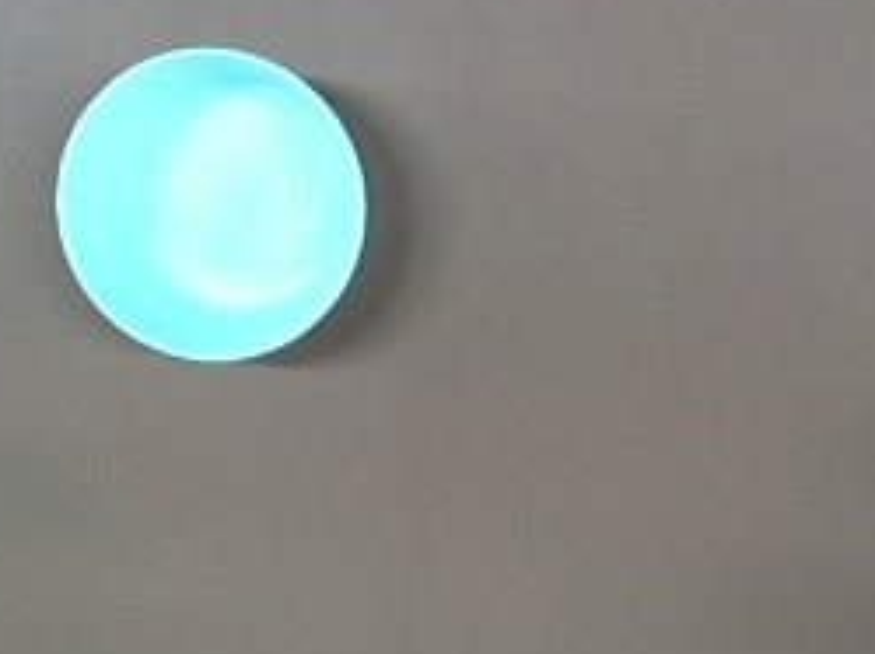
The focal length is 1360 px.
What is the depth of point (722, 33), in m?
0.536
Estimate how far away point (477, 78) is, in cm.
54.5
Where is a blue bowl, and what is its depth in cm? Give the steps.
Location: (211, 201)
Edge pixels: (213, 50), (213, 361)
Apparent size = 361 - 50 = 311 px
True size ≈ 12.1 cm
Depth = focal length × true size / apparent size = 1360 × 12.1 / 311 = 52.9 cm
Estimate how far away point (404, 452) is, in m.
0.561
